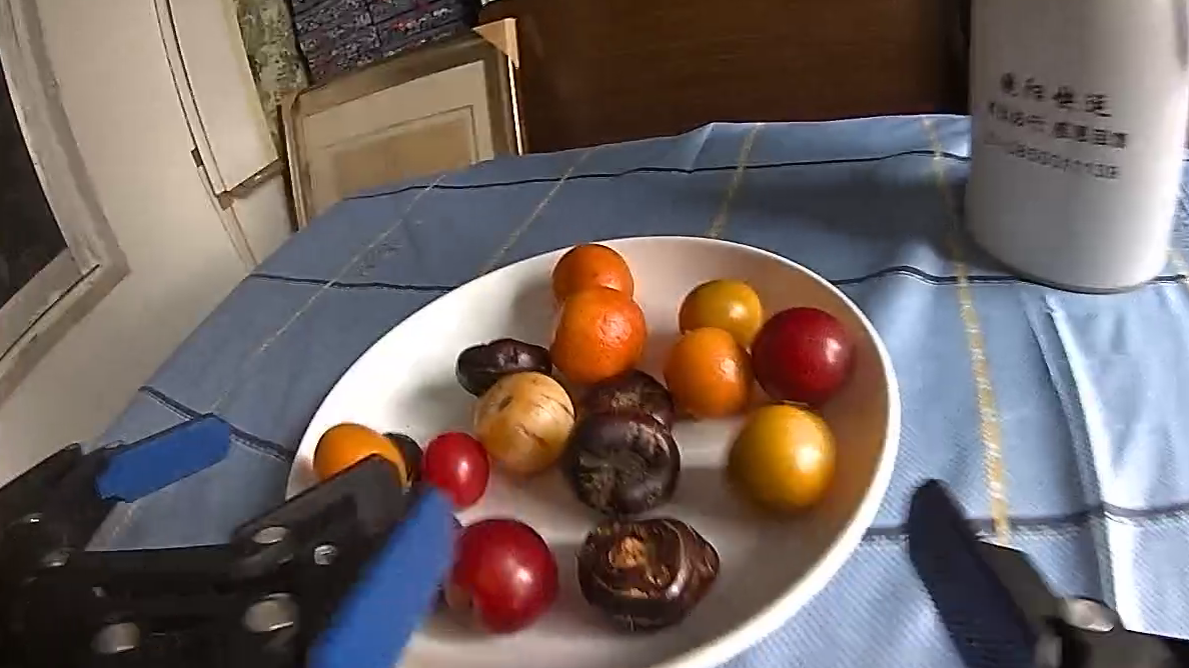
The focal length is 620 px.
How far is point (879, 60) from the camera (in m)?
0.991
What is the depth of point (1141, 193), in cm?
25.3
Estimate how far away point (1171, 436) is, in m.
0.202
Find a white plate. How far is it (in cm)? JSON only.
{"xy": [408, 360], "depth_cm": 30.7}
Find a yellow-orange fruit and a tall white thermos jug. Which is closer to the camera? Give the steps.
Yellow-orange fruit: at (784, 457), depth ≈ 19.8 cm
Tall white thermos jug: at (1079, 60), depth ≈ 23.4 cm
Comparison: 19.8 < 23.4
Closer: yellow-orange fruit
